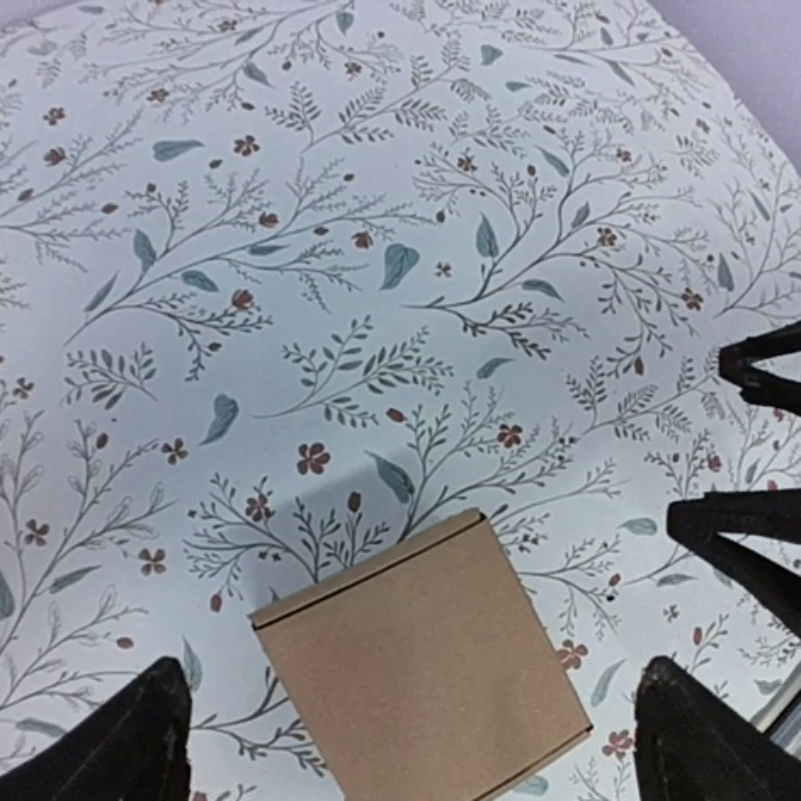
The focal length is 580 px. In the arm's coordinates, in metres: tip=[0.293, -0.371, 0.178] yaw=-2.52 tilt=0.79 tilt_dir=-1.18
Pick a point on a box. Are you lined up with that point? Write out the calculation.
Box: pixel (422, 676)
Where the gripper would land if lowered straight down: (343, 643)
Offset right in the picture ≈ 0.030 m
Offset up in the picture ≈ -0.013 m
Picture right, in the arm's axes = (cos(yaw), sin(yaw)) = (cos(-2.52), sin(-2.52)) = (-0.813, -0.582)
Picture up, in the arm's axes = (-sin(yaw), cos(yaw)) = (0.582, -0.813)
Move = offset right × picture right + offset up × picture up = 0.030 × (-0.813, -0.582) + (-0.013) × (0.582, -0.813) = (-0.032, -0.007) m
Goal = tip + move = (0.293, -0.371) + (-0.032, -0.007) = (0.261, -0.378) m
Length of the move = √((-0.032)² + (-0.007)²) = 0.033 m
Lined up (within 0.02 m)? 0.033 ≥ 0.02, so no
